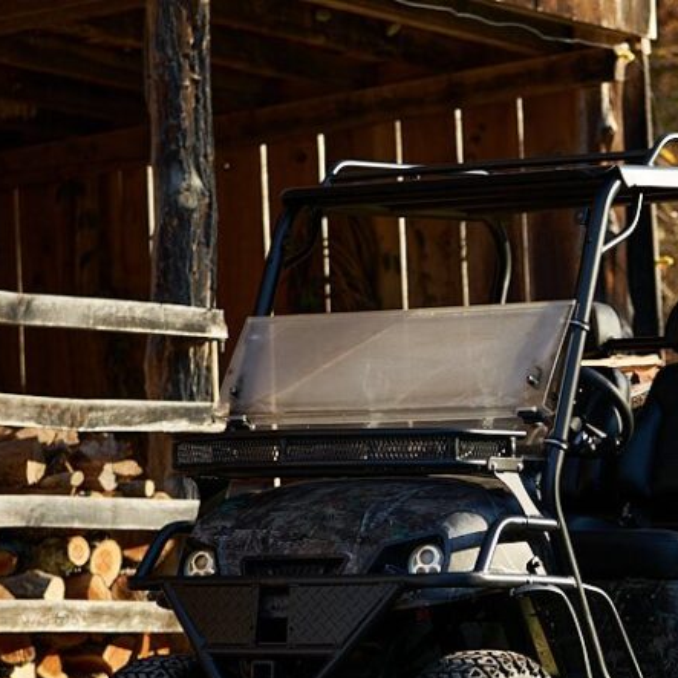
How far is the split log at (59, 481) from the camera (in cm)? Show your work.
Edge pixels: (37, 483), (82, 485)
Real span ≈ 20.1 cm
Span in pixels = √((82 - 37)² + (485 - 483)²) = 45 px
Focal length ≈ 2320 px
Distance = focal length × real span / span in pixels = 2320 × 20.1 / 45 = 1036.3 cm
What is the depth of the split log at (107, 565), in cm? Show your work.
Edge pixels: (105, 538), (105, 586)
Real span ≈ 20.8 cm
Span in pixels = 586 - 538 = 48 px
Distance = focal length × real span / span in pixels = 2320 × 20.8 / 48 = 1005.3 cm
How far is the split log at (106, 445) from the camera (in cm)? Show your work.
Edge pixels: (75, 447), (130, 447)
Real span ≈ 24.9 cm
Span in pixels = 130 - 75 = 55 px
Distance = focal length × real span / span in pixels = 2320 × 24.9 / 55 = 1050.3 cm
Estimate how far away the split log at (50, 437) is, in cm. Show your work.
Edge pixels: (14, 435), (79, 438)
Real span ≈ 29.1 cm
Span in pixels = √((79 - 14)² + (438 - 435)²) = 65 px
Distance = focal length × real span / span in pixels = 2320 × 29.1 / 65 = 1038.6 cm
